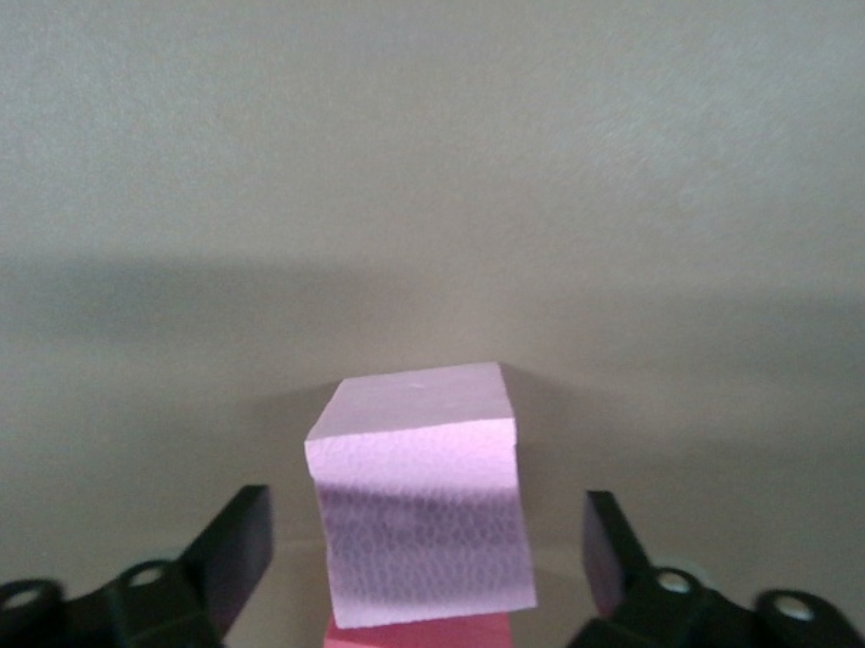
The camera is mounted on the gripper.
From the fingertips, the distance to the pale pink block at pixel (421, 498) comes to 2.9cm.
